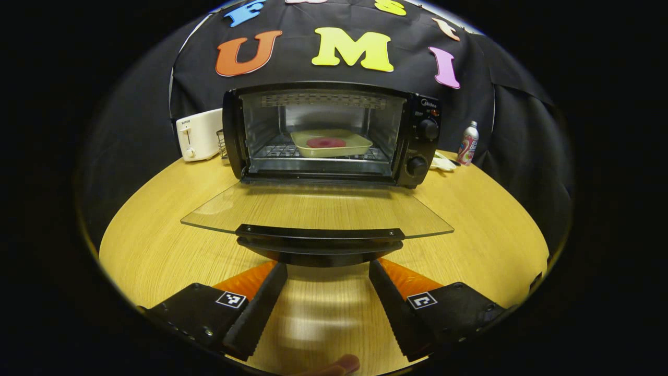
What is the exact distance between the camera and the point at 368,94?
189 millimetres

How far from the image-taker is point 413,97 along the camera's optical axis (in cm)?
17.6

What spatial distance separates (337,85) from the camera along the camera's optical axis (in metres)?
0.170

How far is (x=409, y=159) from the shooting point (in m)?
0.234

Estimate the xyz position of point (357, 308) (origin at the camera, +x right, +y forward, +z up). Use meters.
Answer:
(0.023, 0.113, -0.120)

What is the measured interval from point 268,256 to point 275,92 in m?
0.214

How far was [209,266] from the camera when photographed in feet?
0.436

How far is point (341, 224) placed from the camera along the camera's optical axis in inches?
8.23

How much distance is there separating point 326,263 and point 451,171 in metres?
0.456

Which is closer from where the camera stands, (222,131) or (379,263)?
(379,263)

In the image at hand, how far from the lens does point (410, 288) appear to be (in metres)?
0.084

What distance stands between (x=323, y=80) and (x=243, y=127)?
463mm

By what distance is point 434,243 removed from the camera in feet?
0.587

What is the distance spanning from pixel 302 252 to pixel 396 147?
21.6 centimetres

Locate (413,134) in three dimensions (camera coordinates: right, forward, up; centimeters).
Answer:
(11.8, 20.8, 9.2)

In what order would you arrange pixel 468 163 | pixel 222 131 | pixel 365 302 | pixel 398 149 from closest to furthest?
1. pixel 365 302
2. pixel 398 149
3. pixel 222 131
4. pixel 468 163

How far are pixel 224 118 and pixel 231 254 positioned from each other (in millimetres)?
210

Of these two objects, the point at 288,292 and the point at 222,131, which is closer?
the point at 288,292

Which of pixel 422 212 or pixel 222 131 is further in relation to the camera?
pixel 222 131

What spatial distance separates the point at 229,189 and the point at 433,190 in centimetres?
39.1

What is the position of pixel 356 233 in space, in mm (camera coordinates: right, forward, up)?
(16, 106, -32)

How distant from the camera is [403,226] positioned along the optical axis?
20.7 centimetres

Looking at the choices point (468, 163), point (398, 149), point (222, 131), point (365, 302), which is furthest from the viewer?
point (468, 163)
